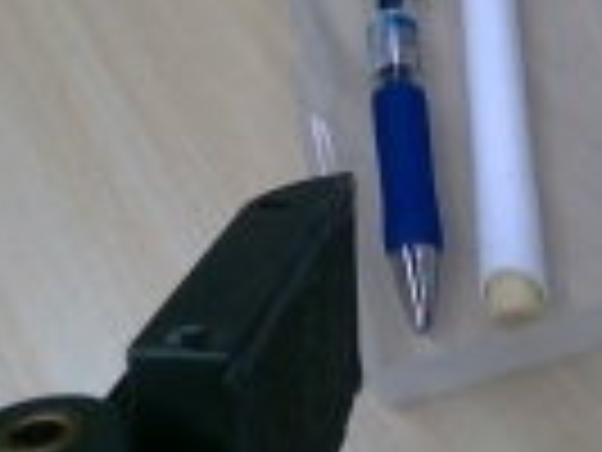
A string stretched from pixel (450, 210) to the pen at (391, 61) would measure 0.035 m.
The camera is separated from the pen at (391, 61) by 0.212 m.
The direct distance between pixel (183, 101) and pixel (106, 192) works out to 0.027 m.
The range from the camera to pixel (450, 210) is 0.205 m.
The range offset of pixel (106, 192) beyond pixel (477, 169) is 0.036 m.
